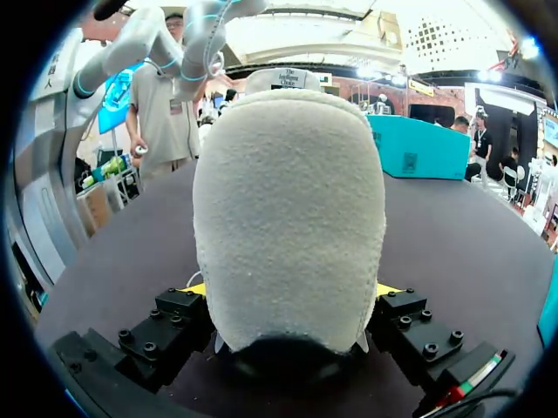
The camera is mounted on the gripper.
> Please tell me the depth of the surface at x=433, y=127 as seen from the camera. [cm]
29.7 centimetres
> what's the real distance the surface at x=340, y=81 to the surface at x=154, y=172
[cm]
648.0 centimetres
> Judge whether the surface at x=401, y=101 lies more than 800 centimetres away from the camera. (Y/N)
N
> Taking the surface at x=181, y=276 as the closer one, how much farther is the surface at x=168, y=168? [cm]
65.7 centimetres
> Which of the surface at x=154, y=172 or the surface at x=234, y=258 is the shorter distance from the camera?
the surface at x=234, y=258
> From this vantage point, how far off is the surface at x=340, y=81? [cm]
493.0 centimetres
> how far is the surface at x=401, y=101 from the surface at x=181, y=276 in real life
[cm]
675.7 centimetres
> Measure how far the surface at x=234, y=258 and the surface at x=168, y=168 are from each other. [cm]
102.1 centimetres
